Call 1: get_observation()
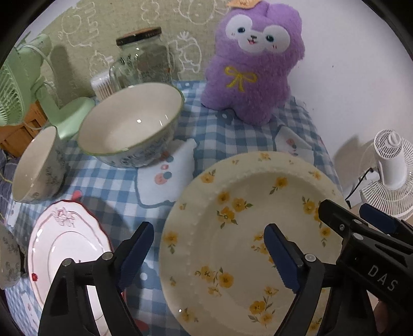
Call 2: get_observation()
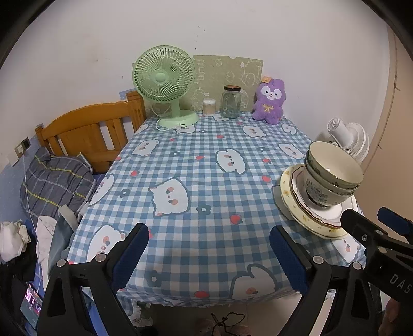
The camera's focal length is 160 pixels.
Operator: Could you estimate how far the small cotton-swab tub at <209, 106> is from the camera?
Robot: approx. 630 millimetres
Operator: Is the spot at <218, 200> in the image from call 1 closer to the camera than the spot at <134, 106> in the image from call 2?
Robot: yes
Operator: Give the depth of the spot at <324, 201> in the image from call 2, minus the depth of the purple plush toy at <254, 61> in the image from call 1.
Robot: 73 millimetres
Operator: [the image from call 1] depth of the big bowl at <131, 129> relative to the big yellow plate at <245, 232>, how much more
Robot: approx. 33 millimetres
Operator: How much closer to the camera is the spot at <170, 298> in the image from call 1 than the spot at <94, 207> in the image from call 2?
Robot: 198 millimetres
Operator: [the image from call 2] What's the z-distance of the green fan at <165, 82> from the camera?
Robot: approx. 422 millimetres
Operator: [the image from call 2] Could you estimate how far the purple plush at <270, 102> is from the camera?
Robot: approx. 578 millimetres
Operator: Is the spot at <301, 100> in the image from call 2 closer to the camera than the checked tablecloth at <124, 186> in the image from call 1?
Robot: no
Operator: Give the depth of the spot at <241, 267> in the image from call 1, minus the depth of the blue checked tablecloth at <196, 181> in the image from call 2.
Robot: -227 millimetres
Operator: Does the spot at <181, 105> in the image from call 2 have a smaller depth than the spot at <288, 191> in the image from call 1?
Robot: no
